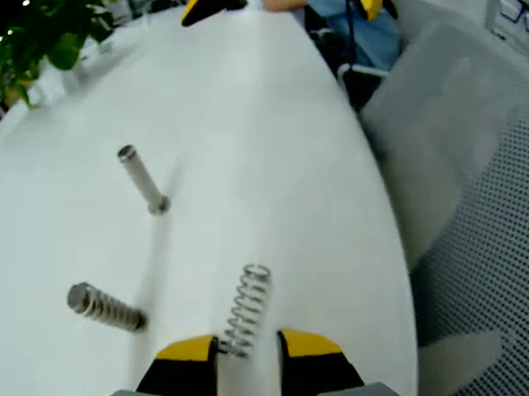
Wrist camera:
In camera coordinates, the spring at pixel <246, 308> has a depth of 13.2 cm.
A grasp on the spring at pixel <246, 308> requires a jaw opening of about 1.9 cm.
